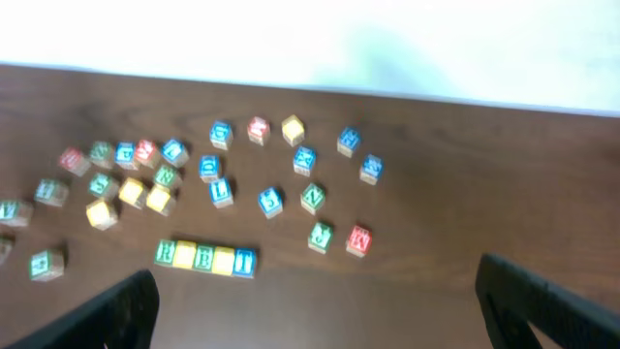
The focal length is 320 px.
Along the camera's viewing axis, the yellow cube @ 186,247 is 48.2 cm out.
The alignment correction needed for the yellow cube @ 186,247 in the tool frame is 18.7 cm to the left and 23.4 cm down.
